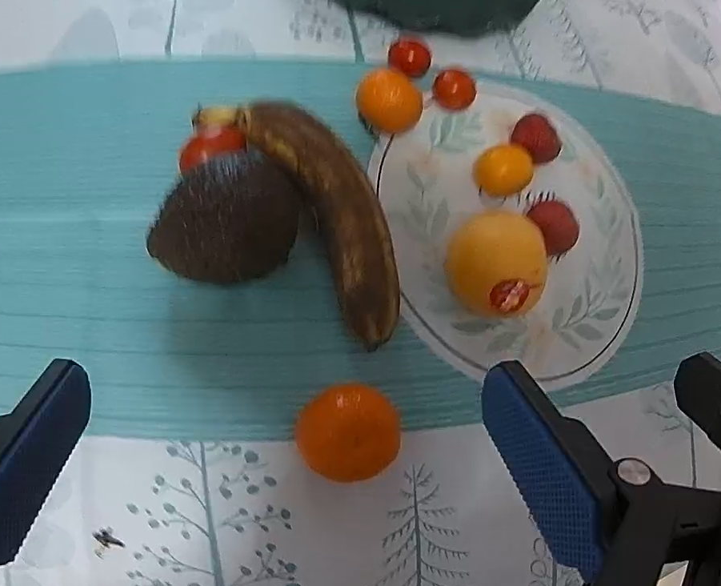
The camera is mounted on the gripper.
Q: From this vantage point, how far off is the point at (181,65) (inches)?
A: 10.8in.
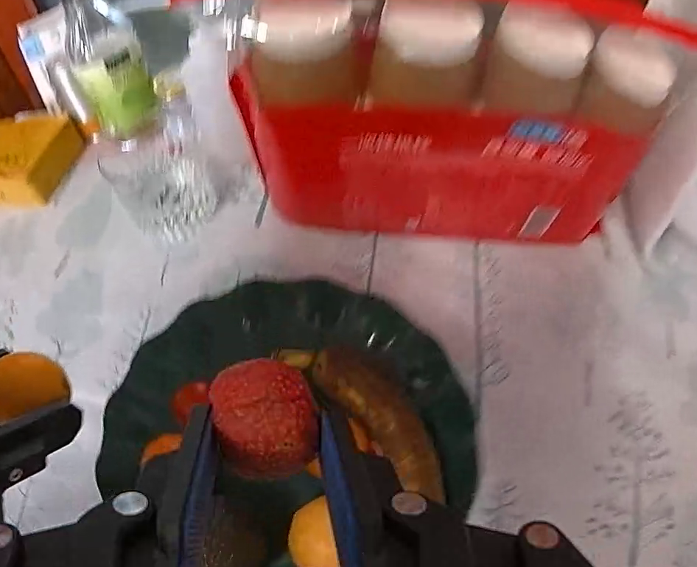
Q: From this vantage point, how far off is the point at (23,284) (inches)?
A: 13.7in.
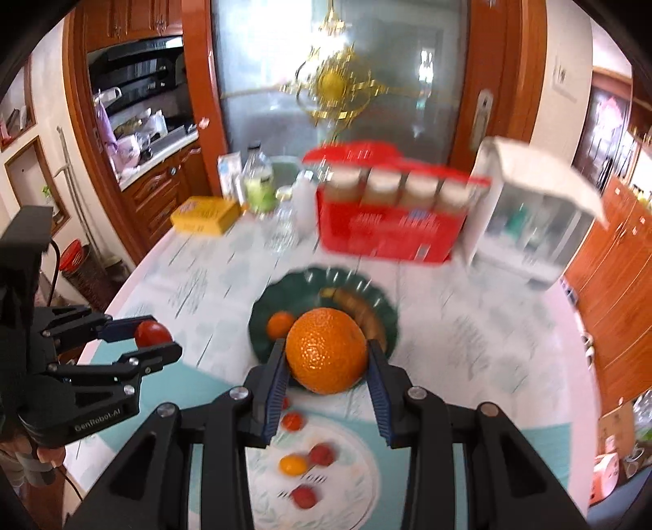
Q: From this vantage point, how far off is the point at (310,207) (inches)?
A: 22.1in.
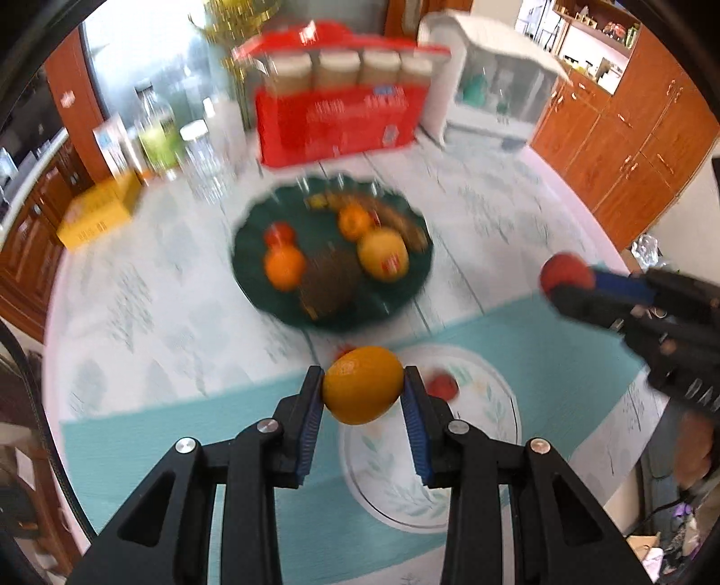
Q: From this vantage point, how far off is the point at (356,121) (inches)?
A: 14.3in.
